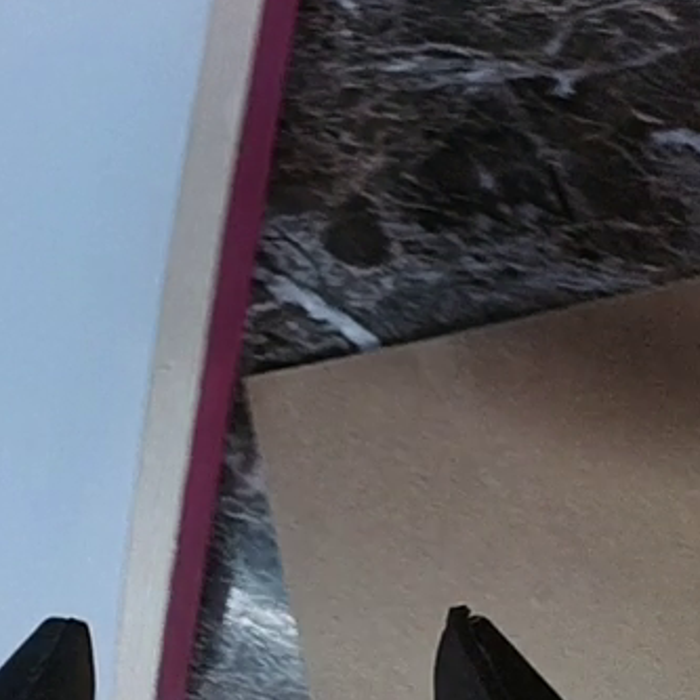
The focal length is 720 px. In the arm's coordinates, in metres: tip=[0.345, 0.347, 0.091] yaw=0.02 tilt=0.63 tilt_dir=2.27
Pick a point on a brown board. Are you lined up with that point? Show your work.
Brown board: at (663, 501)
Spot straight below the gripper: (403, 517)
Offset right in the picture: about 0.061 m
Offset up in the picture: about 0.006 m
Picture right, in the arm's axes = (cos(yaw), sin(yaw)) = (cos(0.02), sin(0.02)) = (1.000, 0.020)
Picture up, in the arm's axes = (-sin(yaw), cos(yaw)) = (-0.020, 1.000)
Move = offset right * picture right + offset up * picture up = 0.061 * (1.000, 0.020) + 0.006 * (-0.020, 1.000) = (0.061, 0.007) m
New position = tip + move = (0.345, 0.347) + (0.061, 0.007) = (0.406, 0.354) m
Length of the move = sqrt(0.061^2 + 0.007^2) = 0.061 m
Lined up (within 0.02 m)? 0.061 >= 0.02, so no
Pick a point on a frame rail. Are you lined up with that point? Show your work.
Frame rail: at (217, 249)
Spot straight below the gripper: (403, 517)
Offset right in the picture: about -0.040 m
Offset up in the picture: about 0.064 m
Picture right, in the arm's axes = (cos(yaw), sin(yaw)) = (cos(0.02), sin(0.02)) = (1.000, 0.020)
Picture up, in the arm's axes = (-sin(yaw), cos(yaw)) = (-0.020, 1.000)
Move = offset right * picture right + offset up * picture up = -0.040 * (1.000, 0.020) + 0.064 * (-0.020, 1.000) = (-0.041, 0.063) m
New position = tip + move = (0.345, 0.347) + (-0.041, 0.063) = (0.304, 0.410) m
Length of the move = sqrt((-0.041)^2 + 0.063^2) = 0.075 m
Lined up (within 0.02 m)? 0.075 >= 0.02, so no
